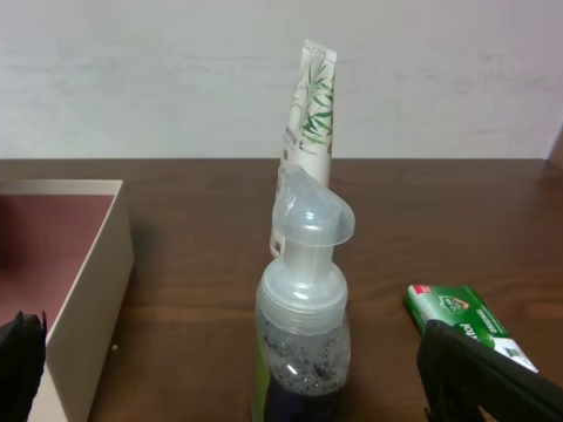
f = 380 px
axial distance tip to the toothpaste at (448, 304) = 6.8 inches.
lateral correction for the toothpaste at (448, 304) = Right: 6.8 inches.
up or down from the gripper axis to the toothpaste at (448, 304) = Down.
